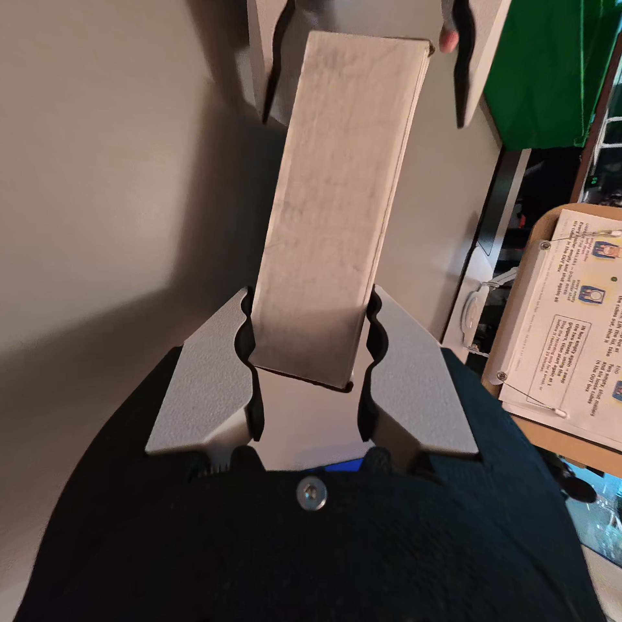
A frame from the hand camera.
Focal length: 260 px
[INFO] which farther the surface at (586,536) or the grey table @ (101,168): surface at (586,536)
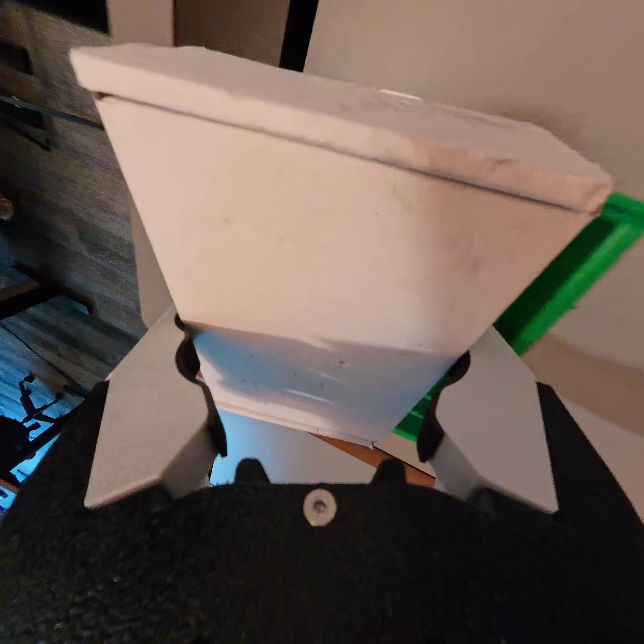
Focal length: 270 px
[INFO] which farther the green bin @ (571,275) or the floor @ (52,244): floor
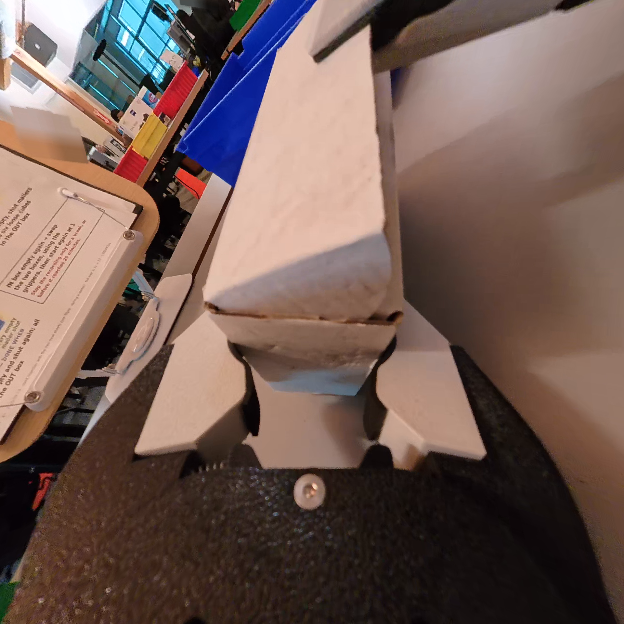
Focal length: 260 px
[INFO] which farther the surface at (618,560) or the wooden table @ (148,216): wooden table @ (148,216)
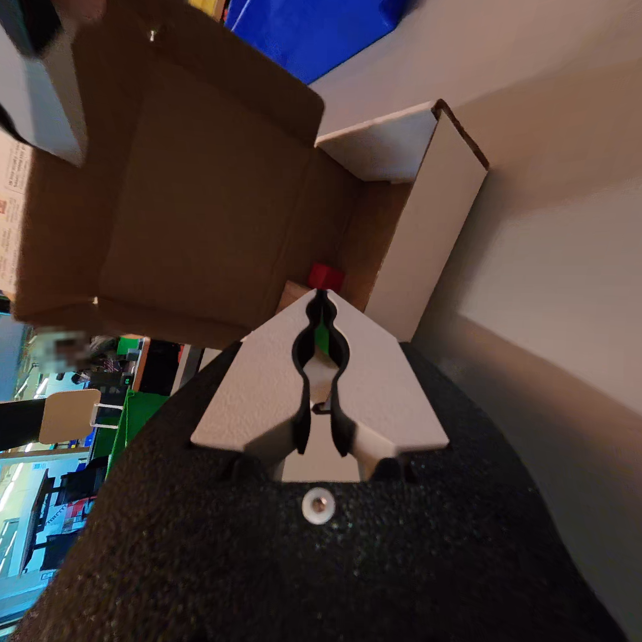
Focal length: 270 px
[INFO] which farther the blue bin @ (312,34) or the red cube @ (324,276): blue bin
